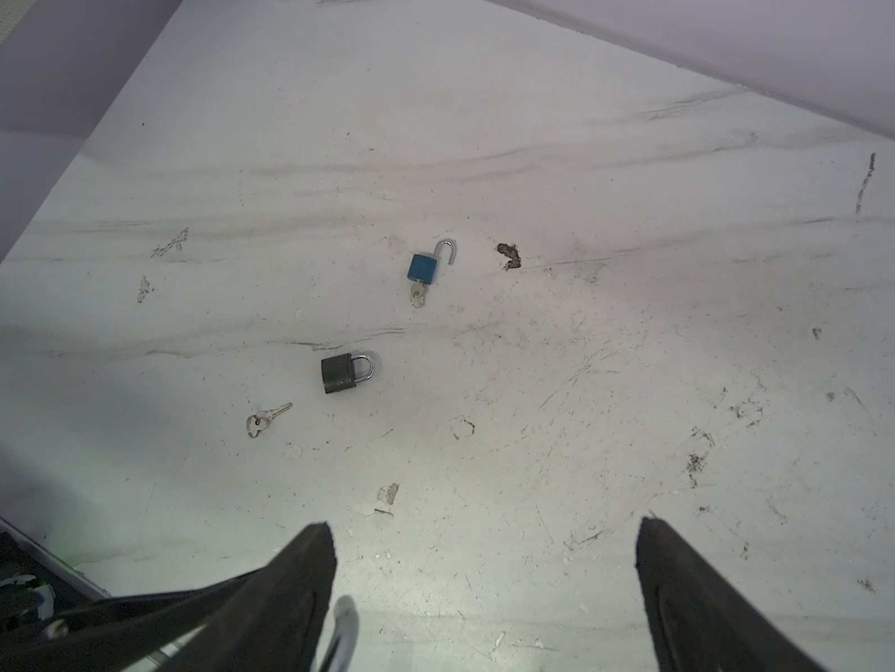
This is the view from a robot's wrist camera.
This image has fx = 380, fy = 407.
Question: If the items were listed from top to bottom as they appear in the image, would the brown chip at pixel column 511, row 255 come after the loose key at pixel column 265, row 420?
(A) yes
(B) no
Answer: B

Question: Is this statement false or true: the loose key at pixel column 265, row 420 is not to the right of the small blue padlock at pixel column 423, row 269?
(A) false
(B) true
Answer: B

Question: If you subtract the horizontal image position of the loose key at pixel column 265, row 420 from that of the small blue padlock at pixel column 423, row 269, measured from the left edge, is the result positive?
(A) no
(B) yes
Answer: B

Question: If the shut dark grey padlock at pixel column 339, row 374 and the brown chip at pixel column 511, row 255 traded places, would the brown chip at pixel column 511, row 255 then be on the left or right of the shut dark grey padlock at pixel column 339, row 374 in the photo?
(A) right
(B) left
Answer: B

